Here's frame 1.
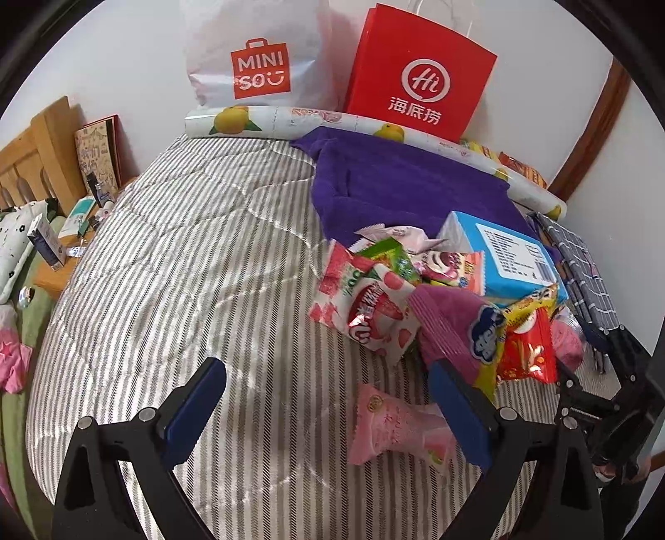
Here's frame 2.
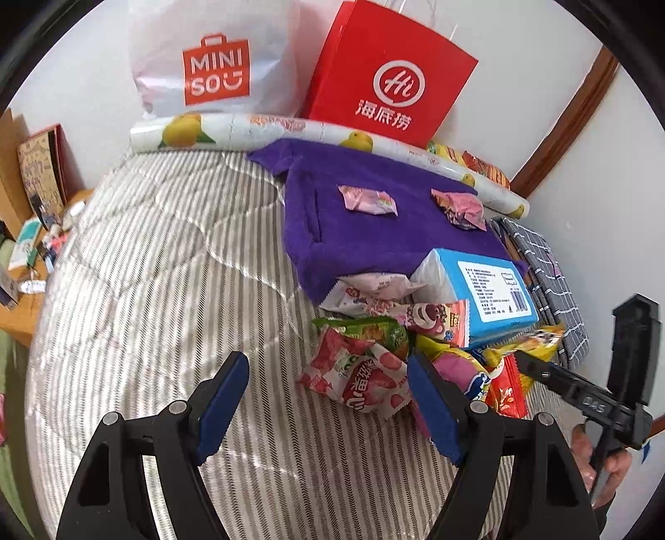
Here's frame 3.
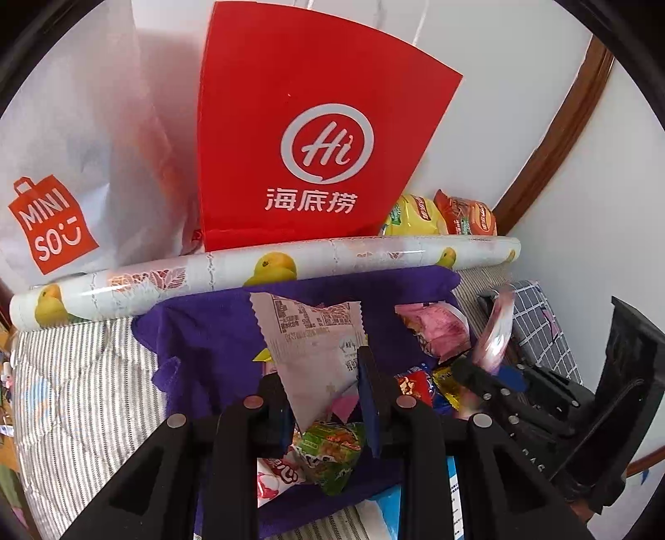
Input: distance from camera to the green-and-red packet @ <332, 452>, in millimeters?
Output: approx. 142 mm
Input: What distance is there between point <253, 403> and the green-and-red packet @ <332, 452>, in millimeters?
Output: approx. 99 mm
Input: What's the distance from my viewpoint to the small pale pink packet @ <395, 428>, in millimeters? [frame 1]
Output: approx. 128 mm
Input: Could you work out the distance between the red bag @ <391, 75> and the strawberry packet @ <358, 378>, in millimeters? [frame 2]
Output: approx. 400 mm
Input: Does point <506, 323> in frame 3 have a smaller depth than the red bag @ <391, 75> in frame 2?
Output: yes
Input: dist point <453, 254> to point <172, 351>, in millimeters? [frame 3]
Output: approx. 365 mm
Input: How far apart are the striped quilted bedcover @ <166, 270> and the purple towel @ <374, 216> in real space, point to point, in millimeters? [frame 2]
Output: approx. 237 mm
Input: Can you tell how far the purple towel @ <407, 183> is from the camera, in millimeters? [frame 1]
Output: approx. 330 mm
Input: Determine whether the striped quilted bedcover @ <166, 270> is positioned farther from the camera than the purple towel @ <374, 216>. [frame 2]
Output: no
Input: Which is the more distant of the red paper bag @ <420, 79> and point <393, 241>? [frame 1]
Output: the red paper bag @ <420, 79>
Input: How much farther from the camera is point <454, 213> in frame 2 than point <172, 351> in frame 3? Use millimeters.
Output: 178 mm
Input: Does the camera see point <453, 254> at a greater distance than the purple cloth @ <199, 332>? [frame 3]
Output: yes
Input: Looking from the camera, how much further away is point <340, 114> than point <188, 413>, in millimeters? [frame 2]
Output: approx. 268 mm
